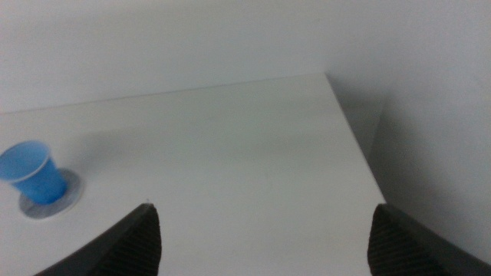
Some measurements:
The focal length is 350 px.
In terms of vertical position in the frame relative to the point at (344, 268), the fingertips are further up.
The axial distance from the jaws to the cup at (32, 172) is 31 centimeters.
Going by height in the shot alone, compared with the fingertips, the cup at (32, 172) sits higher.
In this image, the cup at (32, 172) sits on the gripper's left.
